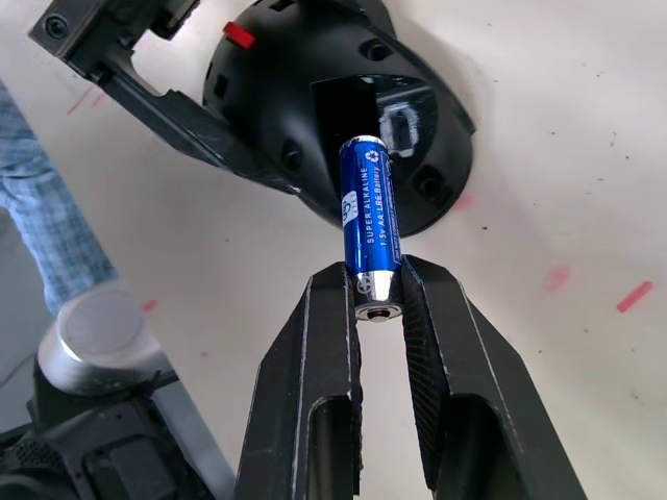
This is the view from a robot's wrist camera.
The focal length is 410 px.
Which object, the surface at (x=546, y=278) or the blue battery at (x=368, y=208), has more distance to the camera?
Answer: The surface at (x=546, y=278) is deeper.
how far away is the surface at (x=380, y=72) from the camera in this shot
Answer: About 12.3 centimetres.
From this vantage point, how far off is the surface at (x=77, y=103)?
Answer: The surface at (x=77, y=103) sits about 21.3 centimetres away.
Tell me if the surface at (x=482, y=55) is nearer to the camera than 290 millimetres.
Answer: yes
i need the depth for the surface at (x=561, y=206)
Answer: Close to 12.9 centimetres.
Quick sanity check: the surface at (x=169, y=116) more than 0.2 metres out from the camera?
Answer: no
